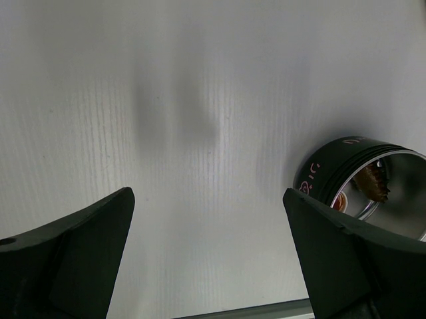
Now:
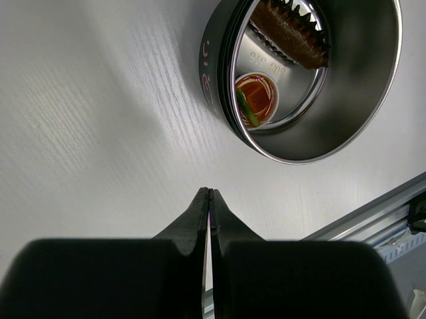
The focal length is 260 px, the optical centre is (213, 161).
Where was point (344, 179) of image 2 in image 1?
hidden
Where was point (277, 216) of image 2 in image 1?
hidden
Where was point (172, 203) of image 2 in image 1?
[275, 210]
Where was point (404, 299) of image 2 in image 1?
on the gripper
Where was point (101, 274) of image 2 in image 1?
on the gripper
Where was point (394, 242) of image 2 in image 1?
out of view
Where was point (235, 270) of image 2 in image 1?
on the gripper
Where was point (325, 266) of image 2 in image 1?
on the gripper
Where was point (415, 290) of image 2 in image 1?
out of view
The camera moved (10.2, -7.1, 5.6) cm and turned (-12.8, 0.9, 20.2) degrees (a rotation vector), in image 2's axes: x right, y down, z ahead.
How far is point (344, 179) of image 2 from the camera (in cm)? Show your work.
Match in image 1: hidden, so can't triangulate
Depth ≈ 29.6 cm
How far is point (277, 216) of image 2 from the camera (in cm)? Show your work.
Match in image 1: hidden, so can't triangulate
Depth ≈ 28.1 cm
